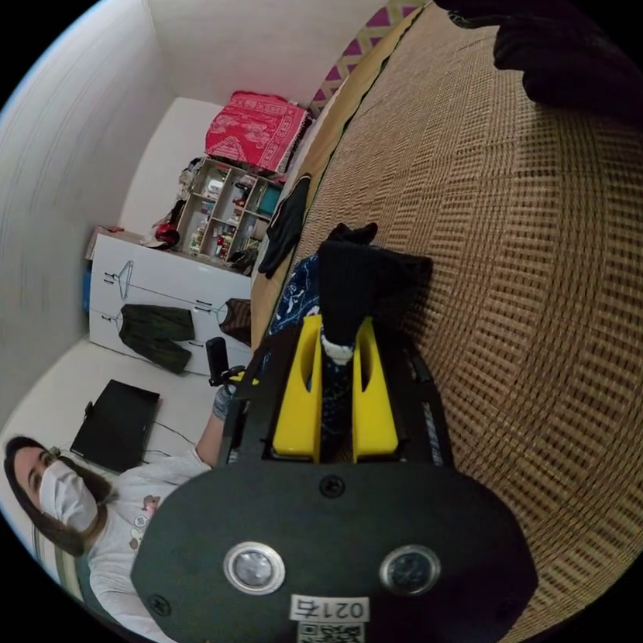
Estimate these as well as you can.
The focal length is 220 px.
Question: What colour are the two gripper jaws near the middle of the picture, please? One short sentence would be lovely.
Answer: The gripper jaws are yellow.

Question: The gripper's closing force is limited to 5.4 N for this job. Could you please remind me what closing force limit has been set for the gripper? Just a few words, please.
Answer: 5.4 N

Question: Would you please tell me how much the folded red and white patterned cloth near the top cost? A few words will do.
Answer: Can't tell from the photo.

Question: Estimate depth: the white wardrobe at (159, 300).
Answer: The distance between the lens and the white wardrobe at (159, 300) is 2.05 metres.

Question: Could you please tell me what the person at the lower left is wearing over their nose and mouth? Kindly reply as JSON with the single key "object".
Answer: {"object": "face mask"}

